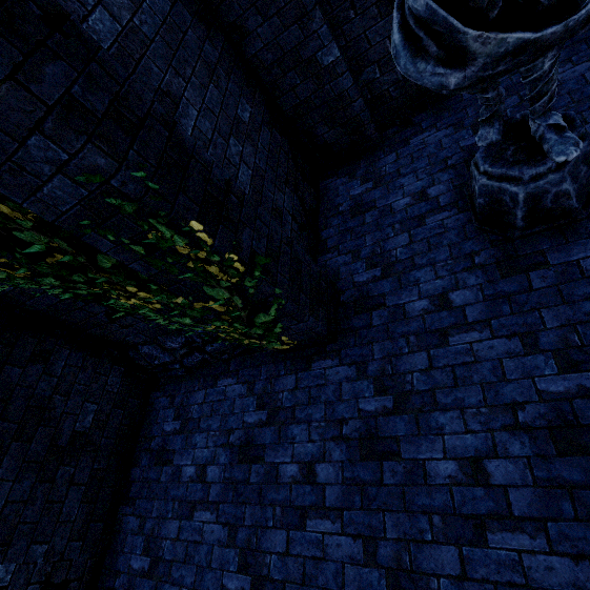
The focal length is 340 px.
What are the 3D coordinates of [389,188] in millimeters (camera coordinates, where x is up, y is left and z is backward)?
(1411, -1266, -4444)

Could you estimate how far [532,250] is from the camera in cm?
301

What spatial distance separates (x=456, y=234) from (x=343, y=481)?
2727mm

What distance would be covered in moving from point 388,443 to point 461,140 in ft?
12.0

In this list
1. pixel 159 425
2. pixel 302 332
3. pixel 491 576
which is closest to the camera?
pixel 491 576

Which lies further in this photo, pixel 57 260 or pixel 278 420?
pixel 278 420

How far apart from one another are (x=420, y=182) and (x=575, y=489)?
11.1ft

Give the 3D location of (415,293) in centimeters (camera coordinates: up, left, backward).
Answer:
(1, -128, -349)

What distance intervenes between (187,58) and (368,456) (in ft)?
13.5

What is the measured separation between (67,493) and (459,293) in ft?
16.5

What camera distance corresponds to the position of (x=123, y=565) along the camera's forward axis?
4.04 meters

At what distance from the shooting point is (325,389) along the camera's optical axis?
3577mm

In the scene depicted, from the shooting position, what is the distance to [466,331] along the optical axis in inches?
119

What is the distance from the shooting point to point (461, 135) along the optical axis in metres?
4.16

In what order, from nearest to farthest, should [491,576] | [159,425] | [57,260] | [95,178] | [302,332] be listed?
1. [95,178]
2. [491,576]
3. [57,260]
4. [302,332]
5. [159,425]

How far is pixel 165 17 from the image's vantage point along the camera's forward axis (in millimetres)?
3191

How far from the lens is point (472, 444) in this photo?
8.48 ft

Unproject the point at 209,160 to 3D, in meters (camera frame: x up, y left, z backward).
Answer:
(1.06, 0.67, -2.70)

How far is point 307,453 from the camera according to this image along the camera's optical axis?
3.35 meters

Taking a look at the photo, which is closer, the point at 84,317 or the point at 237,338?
the point at 237,338

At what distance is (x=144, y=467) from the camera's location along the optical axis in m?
4.62

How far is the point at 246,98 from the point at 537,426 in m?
4.42
